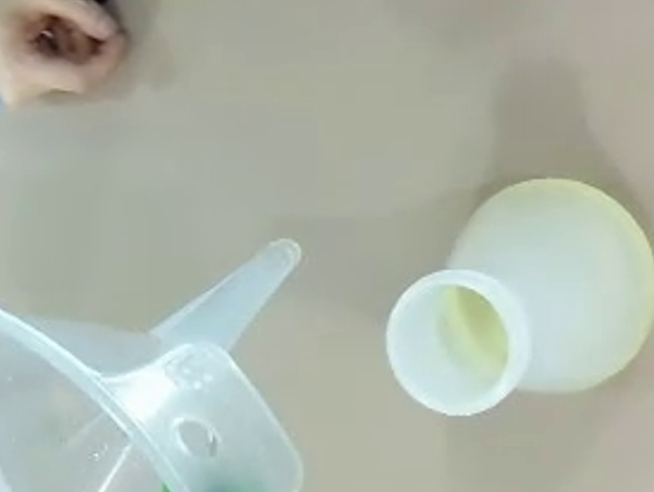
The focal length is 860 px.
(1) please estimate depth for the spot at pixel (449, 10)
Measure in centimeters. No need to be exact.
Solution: 43 centimeters
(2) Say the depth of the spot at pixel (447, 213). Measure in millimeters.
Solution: 449 millimeters
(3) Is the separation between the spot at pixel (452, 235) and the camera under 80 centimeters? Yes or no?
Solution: yes
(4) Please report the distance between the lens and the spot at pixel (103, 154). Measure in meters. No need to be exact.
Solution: 0.55 meters
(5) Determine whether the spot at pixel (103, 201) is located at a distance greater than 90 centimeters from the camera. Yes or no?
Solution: no
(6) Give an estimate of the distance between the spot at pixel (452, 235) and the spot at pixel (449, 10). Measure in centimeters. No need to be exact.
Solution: 12 centimeters
